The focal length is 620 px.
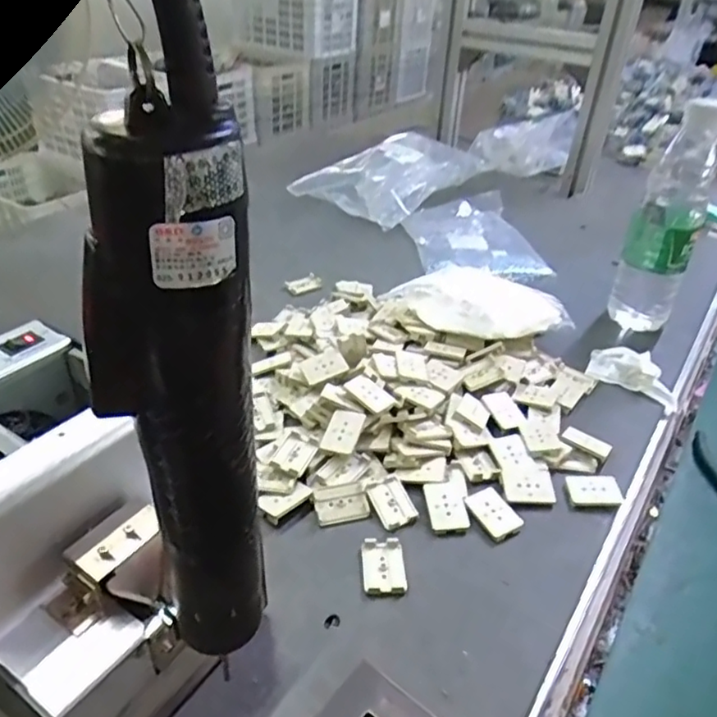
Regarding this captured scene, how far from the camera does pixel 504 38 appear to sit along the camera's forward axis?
1048 millimetres

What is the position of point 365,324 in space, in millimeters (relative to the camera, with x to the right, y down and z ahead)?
(7, -33, 592)

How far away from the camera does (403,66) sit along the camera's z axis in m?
2.417

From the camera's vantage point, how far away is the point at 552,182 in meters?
1.006

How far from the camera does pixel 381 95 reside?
245.1 centimetres

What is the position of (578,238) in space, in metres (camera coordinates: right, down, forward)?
(0.311, -0.170, 0.873)

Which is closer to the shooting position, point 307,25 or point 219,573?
point 219,573

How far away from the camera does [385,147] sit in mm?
853

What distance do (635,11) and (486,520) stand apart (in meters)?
0.617

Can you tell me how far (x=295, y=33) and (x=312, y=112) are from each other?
0.904ft

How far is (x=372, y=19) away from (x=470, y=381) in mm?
2191

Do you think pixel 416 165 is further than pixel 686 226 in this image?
Yes

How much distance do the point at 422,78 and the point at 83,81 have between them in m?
1.244

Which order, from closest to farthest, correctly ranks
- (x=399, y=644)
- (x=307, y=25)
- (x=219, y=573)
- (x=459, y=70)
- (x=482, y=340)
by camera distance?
(x=219, y=573) < (x=399, y=644) < (x=482, y=340) < (x=459, y=70) < (x=307, y=25)

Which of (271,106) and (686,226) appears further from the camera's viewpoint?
(271,106)

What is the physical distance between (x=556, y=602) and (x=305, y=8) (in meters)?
2.293

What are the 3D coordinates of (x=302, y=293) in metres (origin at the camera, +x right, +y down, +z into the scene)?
(-0.062, -0.072, 0.686)

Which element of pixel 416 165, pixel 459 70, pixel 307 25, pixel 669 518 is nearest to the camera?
pixel 669 518

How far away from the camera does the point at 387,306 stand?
2.049 ft

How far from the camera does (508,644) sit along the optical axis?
371 mm

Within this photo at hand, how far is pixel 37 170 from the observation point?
7.051ft

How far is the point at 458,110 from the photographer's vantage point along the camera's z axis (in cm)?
97.8

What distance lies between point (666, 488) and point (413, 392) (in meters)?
0.245
